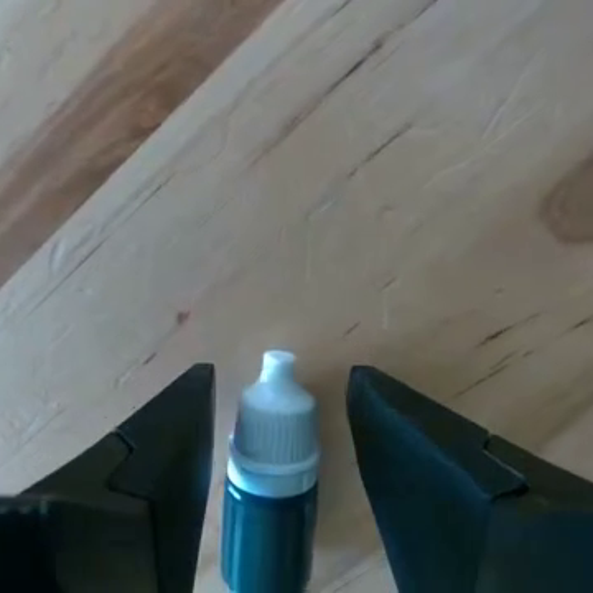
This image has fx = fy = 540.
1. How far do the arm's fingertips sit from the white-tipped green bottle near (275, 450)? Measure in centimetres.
My estimate: 1.4cm.
